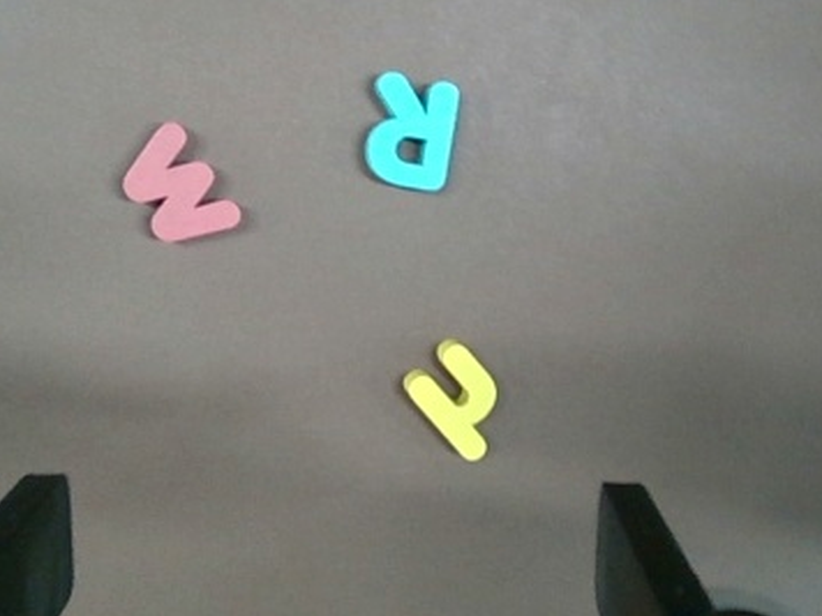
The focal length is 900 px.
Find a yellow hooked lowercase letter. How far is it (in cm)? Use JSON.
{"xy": [467, 416], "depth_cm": 28.0}
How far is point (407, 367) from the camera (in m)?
0.283
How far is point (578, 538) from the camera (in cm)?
29.7
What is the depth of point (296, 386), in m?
0.277
